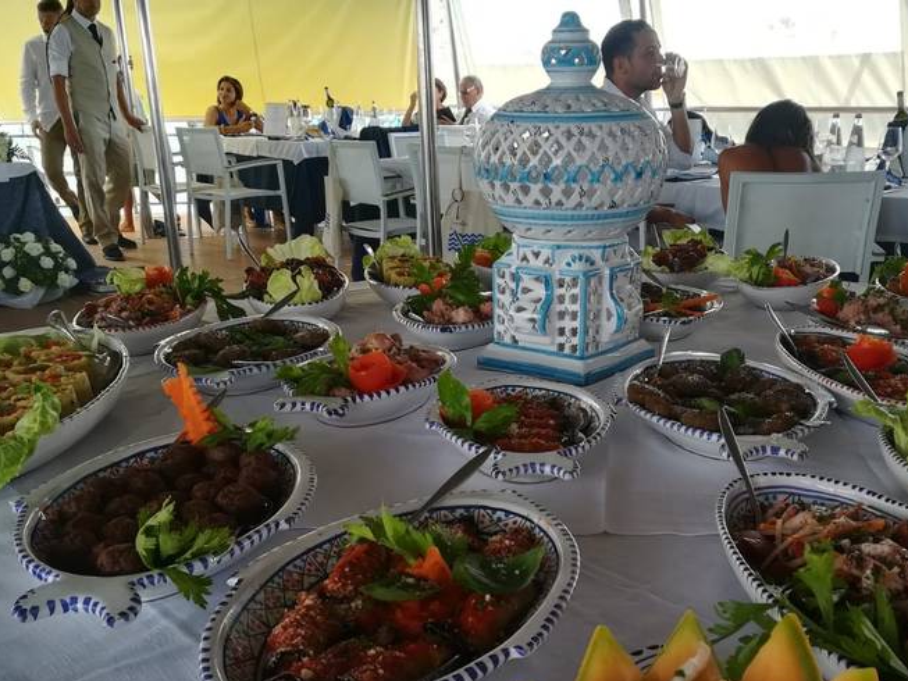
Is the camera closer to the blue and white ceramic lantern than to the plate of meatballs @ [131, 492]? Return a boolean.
false
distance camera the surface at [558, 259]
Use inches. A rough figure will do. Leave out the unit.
53
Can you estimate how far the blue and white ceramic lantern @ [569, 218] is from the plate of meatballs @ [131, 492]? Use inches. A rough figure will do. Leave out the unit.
25
